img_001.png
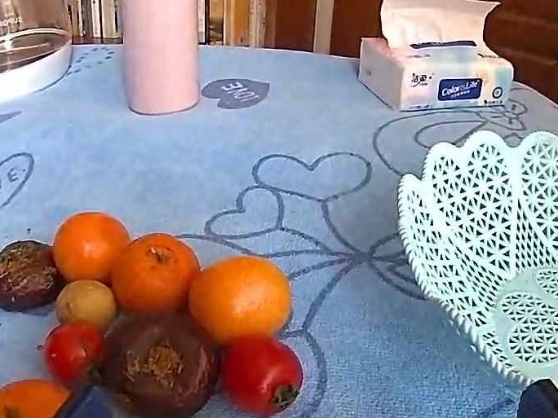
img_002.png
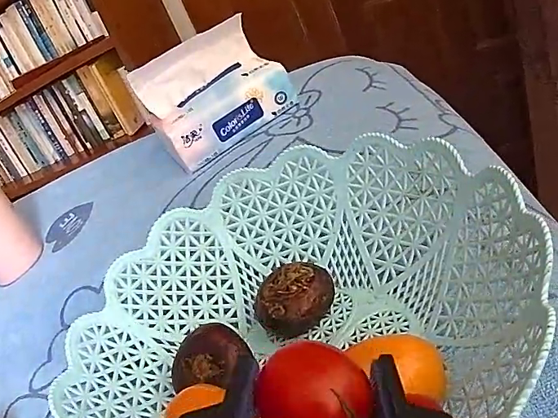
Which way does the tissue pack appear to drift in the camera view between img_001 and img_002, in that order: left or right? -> left
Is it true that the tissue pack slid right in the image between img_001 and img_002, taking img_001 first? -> no
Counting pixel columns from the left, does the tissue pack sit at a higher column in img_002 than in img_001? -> no
